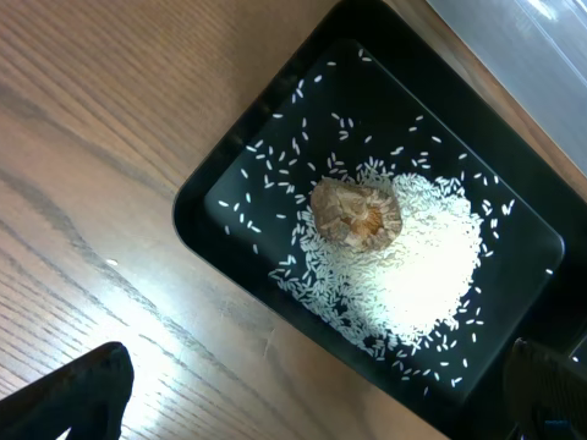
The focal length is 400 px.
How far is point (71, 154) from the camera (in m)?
0.24
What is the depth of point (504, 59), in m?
0.28
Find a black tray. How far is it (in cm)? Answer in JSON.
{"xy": [388, 83], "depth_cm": 28.3}
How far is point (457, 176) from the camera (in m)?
0.30
